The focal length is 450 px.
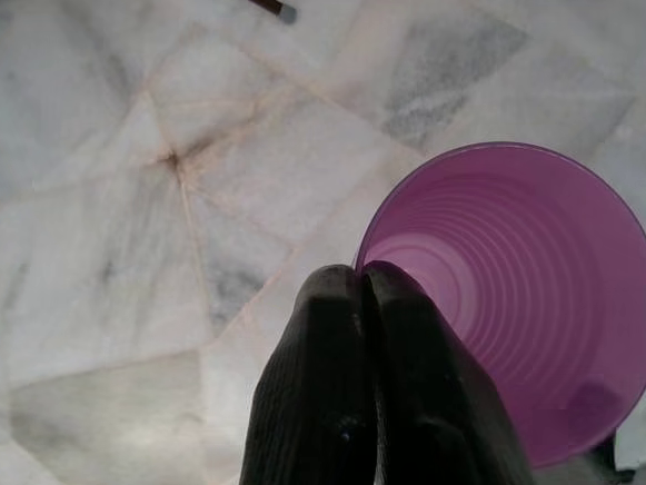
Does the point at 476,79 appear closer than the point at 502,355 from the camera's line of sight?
No

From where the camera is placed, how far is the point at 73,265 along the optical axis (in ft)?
2.53

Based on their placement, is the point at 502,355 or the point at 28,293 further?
the point at 28,293

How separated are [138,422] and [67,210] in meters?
0.39

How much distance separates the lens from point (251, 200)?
725 millimetres

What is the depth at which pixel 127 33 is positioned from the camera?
824mm

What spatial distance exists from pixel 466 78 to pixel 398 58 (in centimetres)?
11.2

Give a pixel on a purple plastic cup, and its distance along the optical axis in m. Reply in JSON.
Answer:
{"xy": [519, 295], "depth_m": 0.149}

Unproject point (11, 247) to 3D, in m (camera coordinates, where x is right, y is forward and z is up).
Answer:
(-0.557, 0.804, -0.009)

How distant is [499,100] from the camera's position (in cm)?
69.5

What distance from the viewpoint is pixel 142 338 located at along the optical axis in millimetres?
725

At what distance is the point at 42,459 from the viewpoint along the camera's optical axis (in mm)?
730

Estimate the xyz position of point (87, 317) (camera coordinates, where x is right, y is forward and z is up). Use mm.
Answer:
(-394, 750, -126)

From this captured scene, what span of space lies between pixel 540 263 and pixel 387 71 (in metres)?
0.65

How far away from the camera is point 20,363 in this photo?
764mm

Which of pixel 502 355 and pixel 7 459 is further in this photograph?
pixel 7 459

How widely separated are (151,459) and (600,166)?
2.679 ft

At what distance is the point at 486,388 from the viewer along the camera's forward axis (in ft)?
0.21
